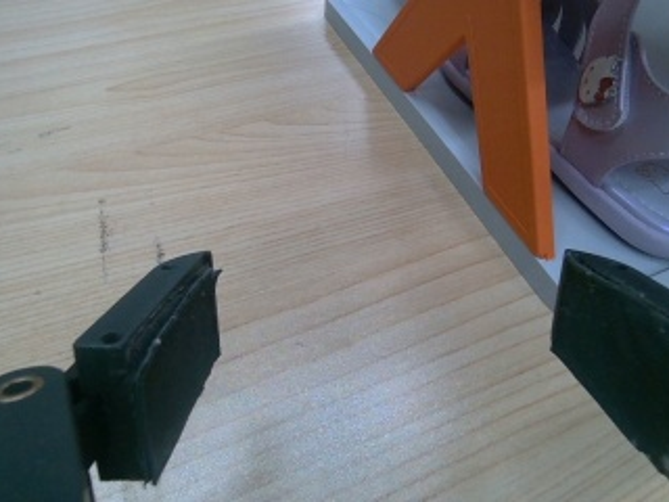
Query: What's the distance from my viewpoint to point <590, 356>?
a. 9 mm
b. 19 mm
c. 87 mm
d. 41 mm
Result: c
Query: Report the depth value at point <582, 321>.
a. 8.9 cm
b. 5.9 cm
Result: a
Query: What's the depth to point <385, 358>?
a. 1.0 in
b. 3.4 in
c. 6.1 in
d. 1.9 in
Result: c
